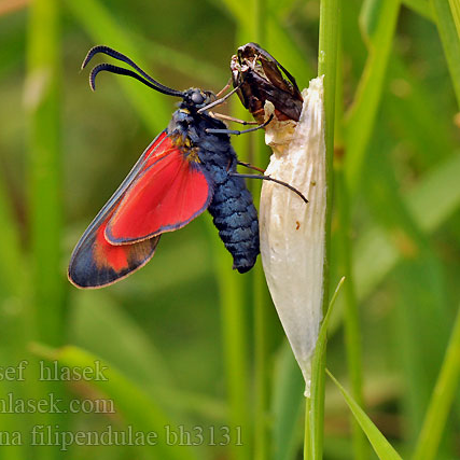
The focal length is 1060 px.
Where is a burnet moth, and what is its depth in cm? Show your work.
Location: (169, 189)
Endpoints: (111, 283), (232, 92)
Apparent size = sqrt((232 - 111)^2 + (283 - 92)^2) = 226 px
True size ≈ 2.0 cm
Distance from the camera = focal length * true size / apparent size = 1060 * 2.0 / 226 = 9.4 cm
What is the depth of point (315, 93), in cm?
8.1
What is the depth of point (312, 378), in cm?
7.9
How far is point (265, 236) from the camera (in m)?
0.08
